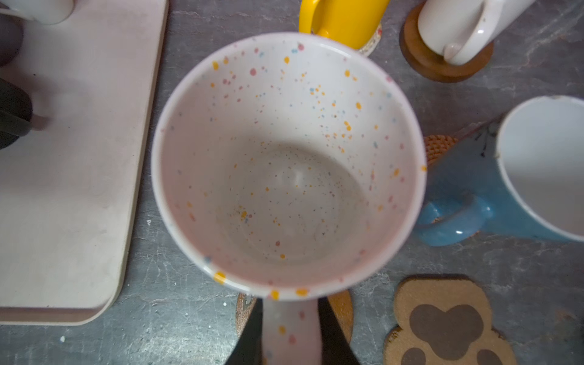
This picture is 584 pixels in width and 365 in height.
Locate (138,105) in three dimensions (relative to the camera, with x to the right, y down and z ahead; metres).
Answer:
(-0.178, -0.080, 0.242)

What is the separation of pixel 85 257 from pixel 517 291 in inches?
17.10

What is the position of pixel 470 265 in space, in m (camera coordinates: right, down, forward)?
(0.185, 0.084, 0.207)

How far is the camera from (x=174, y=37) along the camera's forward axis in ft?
0.873

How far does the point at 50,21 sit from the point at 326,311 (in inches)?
17.17

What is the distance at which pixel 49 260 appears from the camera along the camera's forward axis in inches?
8.13

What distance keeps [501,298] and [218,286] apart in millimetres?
280

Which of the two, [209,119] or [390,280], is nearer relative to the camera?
[209,119]

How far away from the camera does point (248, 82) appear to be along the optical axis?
9.0cm

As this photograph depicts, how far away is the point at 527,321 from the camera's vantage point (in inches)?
7.72

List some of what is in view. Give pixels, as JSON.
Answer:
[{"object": "speckled white mug", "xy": [284, 158]}]

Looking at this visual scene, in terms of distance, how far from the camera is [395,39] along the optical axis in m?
0.265

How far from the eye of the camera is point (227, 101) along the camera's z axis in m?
0.089

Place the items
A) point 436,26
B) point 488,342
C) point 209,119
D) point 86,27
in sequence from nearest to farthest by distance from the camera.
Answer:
1. point 209,119
2. point 488,342
3. point 436,26
4. point 86,27

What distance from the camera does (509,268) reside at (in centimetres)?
20.6

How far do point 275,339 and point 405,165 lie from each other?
67 mm

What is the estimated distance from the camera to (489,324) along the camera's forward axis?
190 millimetres

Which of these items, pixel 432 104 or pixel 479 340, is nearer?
pixel 479 340
